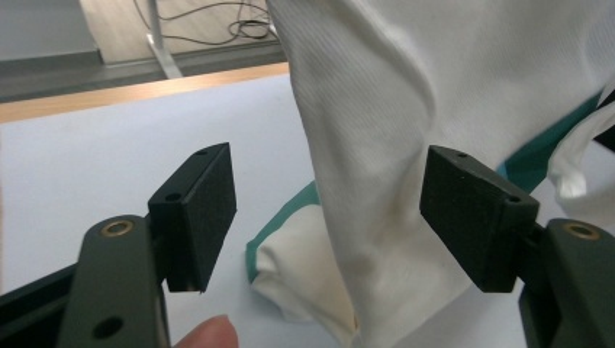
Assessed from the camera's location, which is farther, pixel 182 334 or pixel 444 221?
pixel 182 334

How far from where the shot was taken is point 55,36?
4.388ft

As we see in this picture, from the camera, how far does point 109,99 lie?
376 mm

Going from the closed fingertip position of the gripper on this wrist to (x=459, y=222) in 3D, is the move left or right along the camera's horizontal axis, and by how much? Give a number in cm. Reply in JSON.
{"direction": "right", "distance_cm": 3.3}

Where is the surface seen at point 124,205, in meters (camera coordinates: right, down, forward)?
(-0.159, 0.027, 0.271)

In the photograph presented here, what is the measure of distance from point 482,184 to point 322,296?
127 millimetres

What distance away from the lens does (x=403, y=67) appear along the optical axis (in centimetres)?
9.7

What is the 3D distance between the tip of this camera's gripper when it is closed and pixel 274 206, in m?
0.196

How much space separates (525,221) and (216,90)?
1.304 feet

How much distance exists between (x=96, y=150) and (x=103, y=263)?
30.3 cm

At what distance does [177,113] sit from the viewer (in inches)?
14.45

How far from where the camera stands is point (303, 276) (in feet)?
0.623

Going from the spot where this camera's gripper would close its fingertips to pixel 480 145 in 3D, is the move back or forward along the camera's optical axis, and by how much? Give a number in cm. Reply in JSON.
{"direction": "forward", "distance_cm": 3.7}

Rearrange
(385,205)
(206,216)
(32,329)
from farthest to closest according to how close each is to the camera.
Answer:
1. (385,205)
2. (206,216)
3. (32,329)

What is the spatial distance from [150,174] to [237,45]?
1.785m

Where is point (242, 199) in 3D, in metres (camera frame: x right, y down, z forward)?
(-0.062, 0.024, 0.300)

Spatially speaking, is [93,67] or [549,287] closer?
[549,287]

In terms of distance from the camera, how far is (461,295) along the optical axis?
0.271 meters

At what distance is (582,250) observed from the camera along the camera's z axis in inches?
2.45

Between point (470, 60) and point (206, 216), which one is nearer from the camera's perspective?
point (206, 216)

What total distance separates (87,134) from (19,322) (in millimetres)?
318

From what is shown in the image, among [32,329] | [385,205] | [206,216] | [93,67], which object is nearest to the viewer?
[32,329]

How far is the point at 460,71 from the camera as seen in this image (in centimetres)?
12.3

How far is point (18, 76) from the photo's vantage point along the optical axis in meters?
1.310

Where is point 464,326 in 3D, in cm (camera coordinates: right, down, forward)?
(12.7, 12.4, 25.3)

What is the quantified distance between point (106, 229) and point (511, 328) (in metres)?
0.308

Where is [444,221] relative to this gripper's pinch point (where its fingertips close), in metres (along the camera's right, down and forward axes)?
(0.031, 0.012, -0.017)
